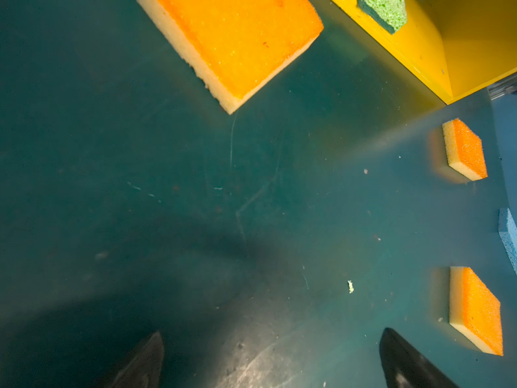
If the orange sponge located at (474, 304) were pushed directly away from the centre of the photo, which way would it move in the image, left or right?
Options: left | right
right
If the orange sponge located at (474, 304) gets towed away from the middle of the image, which side goes first, left or right?
Options: left | right
right
Would cropping away the right half of the photo leave the green sponge located at (388, 12) in it?
Options: no | yes
no
